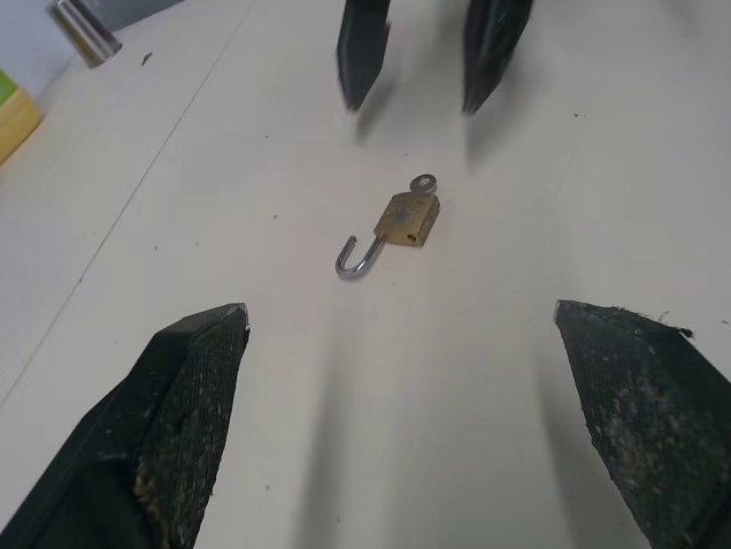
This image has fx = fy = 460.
For this image, determine the depth of the spot at pixel 409,472. I need it in inches.
Answer: 5.7 inches
How far away does the padlock @ 408,219 sit from the point where this was shot (inches)?
Answer: 7.8 inches
What's the spatial distance between the spot at pixel 409,472 and the padlock @ 408,219 (inches)?
Answer: 4.0 inches
